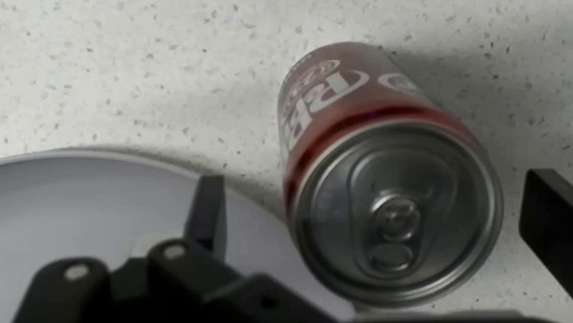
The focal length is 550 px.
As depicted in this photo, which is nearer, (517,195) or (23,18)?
(23,18)

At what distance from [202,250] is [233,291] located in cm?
2.2

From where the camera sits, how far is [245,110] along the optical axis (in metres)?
0.239

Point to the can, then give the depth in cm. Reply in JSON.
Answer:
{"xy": [337, 85], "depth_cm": 16.8}

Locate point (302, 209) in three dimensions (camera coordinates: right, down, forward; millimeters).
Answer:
(4, 12, 142)

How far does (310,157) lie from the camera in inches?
5.55

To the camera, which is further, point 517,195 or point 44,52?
point 517,195

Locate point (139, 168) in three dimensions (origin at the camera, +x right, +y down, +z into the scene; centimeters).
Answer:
(-6.3, 0.3, 23.6)

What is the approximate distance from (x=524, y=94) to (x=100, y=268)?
0.655 feet

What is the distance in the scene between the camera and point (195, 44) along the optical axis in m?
0.227

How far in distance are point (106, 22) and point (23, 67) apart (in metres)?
0.041

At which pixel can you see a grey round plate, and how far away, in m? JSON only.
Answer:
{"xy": [8, 207], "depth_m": 0.246}

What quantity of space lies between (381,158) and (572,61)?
0.479 feet

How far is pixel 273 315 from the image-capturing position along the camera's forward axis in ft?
0.286

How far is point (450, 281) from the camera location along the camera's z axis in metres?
0.153

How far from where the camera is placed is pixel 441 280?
0.153m

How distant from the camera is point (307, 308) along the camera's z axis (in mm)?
89

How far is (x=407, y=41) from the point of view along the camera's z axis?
231 millimetres

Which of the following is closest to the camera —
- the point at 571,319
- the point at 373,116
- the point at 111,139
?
the point at 373,116
